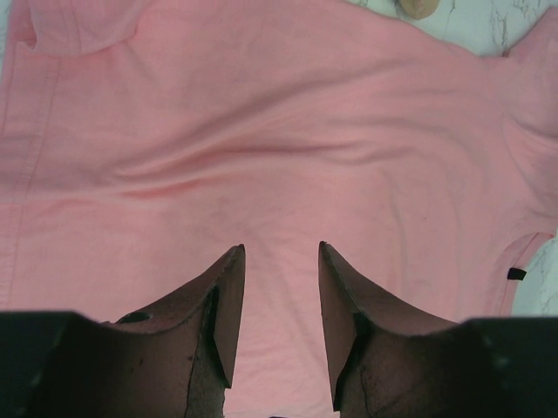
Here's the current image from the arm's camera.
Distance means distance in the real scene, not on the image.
<question>How far off is the point at <479, 91> from the point at <392, 155>? Roughly is fine.</question>
<answer>about 5 inches</answer>
<question>What's nearer the camera in this picture, the point at <190, 55> or the point at <392, 155>?</question>
<answer>the point at <190, 55></answer>
<question>i need the depth for the point at <518, 194>
Roughly is fine.</question>
<answer>about 16 inches</answer>
<question>Check whether the distance from the camera to the point at <295, 253> exceeds 5.5 inches. Yes or no?</question>
<answer>yes</answer>
